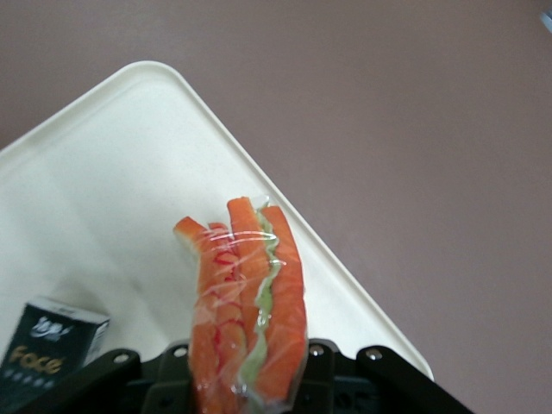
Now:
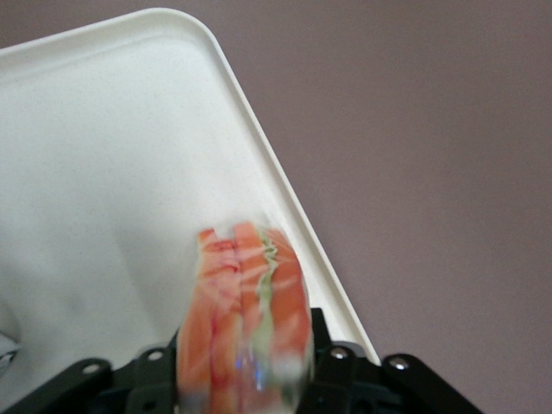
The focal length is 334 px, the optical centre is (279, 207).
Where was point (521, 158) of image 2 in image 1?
[443, 100]
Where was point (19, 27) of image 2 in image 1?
[42, 105]
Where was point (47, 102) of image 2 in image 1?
[76, 154]
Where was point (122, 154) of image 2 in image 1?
[137, 177]
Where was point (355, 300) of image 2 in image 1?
[329, 240]
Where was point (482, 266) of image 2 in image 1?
[424, 194]
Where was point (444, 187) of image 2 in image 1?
[382, 140]
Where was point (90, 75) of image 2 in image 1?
[99, 126]
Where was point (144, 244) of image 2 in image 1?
[169, 236]
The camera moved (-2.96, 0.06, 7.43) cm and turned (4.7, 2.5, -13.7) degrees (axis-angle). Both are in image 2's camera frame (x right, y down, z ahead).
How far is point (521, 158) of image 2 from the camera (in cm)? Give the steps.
Same point in image 1: (443, 100)
Lens distortion: small
With the camera's turn undone = (443, 100) rotated by (-4.7, -2.5, 13.7) degrees = (439, 169)
Disparity in x = 439 - 521 = -82 px
Pixels from centre = 439 - 279 = 160 px
Depth = (focal length × move right - pixels from centre × move ahead) / disparity = (334 × (-2.96) - 160 × 7.43) / (-82) = (-988.64 - 1188.8) / (-82) = -2177.44 / (-82) = 26.6 cm
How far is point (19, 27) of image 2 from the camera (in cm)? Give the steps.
Same point in image 1: (42, 105)
Lens distortion: small
With the camera's turn undone = (42, 105) rotated by (-4.7, -2.5, 13.7) degrees = (55, 77)
Disparity in y = 77 - 27 = 50 px
Pixels from centre = 77 - 207 = -130 px
Depth = (focal length × move down - pixels from centre × move ahead) / disparity = (334 × 0.06 - (-130) × 7.43) / 50 = (20.04 - (-965.9)) / 50 = 985.94 / 50 = 19.7 cm
